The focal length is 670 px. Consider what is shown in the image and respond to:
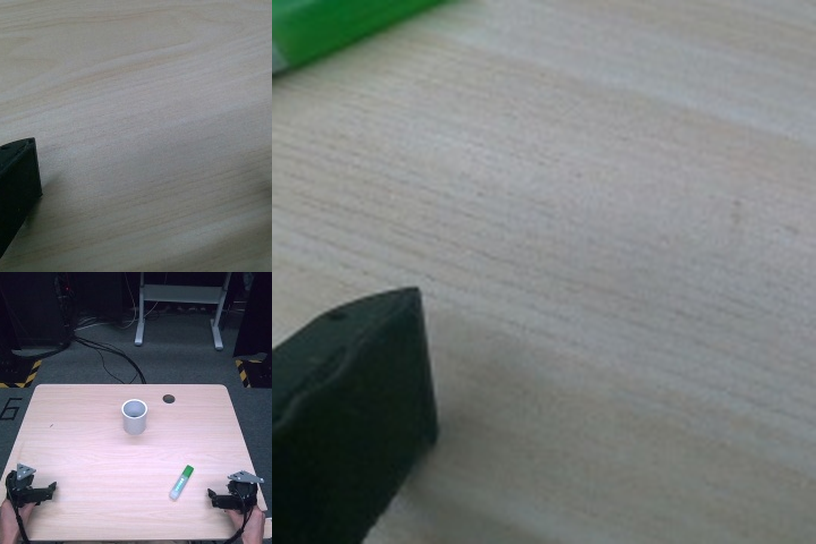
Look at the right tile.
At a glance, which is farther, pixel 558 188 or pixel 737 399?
pixel 558 188

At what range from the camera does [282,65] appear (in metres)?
0.14

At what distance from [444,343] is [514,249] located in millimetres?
19

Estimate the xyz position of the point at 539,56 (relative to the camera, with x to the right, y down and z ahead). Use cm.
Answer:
(0.0, -4.2, 13.2)

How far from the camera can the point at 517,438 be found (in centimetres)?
10.0

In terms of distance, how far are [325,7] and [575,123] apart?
0.05m

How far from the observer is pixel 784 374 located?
0.312 feet

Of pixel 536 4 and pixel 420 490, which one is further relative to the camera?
pixel 536 4

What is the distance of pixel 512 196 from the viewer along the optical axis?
0.12 metres

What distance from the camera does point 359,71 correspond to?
0.14 m

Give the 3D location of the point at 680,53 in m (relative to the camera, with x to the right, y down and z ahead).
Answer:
(0.026, -0.043, 0.127)

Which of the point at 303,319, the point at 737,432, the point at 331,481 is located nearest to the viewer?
the point at 331,481

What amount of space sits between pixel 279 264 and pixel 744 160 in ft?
0.26

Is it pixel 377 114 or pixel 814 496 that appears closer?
pixel 814 496

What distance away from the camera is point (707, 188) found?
112 mm

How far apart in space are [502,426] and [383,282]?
3.2 cm

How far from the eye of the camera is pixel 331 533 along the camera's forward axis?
0.07 meters

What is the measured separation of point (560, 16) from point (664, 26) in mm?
21

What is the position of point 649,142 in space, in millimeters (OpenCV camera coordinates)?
(19, -23, 119)

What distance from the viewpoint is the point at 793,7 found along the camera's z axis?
0.416ft

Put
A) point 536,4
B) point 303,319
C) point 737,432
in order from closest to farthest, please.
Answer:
point 737,432
point 303,319
point 536,4

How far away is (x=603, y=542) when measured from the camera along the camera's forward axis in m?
0.09

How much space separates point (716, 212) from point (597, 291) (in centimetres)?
2.4
